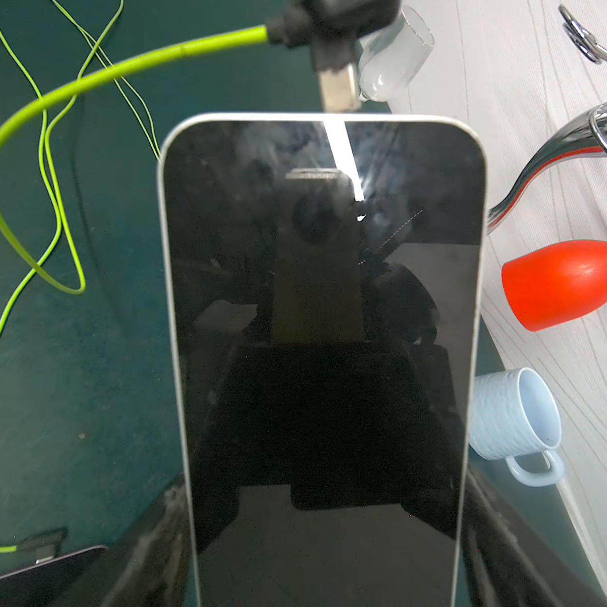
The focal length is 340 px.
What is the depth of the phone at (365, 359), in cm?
9.4
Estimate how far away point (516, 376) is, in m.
0.398
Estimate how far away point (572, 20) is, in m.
0.299
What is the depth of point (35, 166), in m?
0.281
